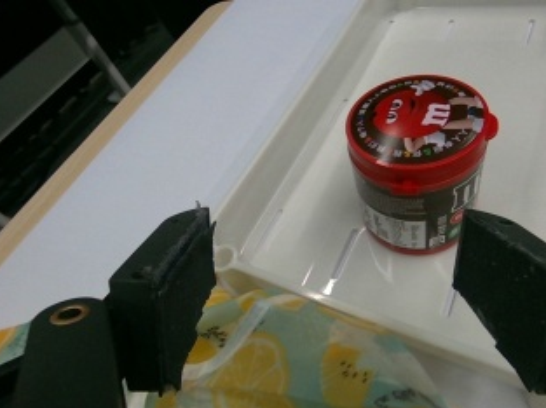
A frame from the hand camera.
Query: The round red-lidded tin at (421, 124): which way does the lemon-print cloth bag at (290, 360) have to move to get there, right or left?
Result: Right
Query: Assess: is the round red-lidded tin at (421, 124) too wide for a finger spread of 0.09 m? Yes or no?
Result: No
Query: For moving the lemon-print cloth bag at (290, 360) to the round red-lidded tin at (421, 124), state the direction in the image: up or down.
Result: Up
